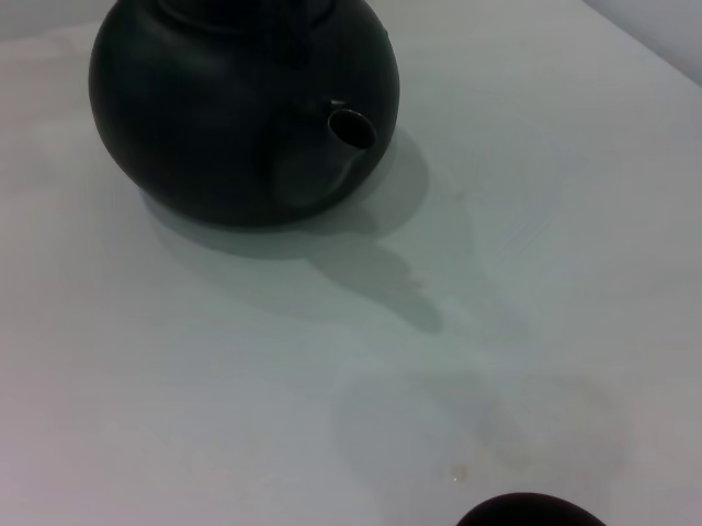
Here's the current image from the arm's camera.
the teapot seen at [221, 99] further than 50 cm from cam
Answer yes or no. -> No
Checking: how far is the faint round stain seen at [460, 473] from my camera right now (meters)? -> ~0.220 m
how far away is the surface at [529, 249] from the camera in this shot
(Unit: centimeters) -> ~29.8 cm
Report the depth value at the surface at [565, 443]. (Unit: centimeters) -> ~23.0 cm
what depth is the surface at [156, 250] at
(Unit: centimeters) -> ~28.6 cm
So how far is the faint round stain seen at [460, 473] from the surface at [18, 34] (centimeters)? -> ~37.2 cm
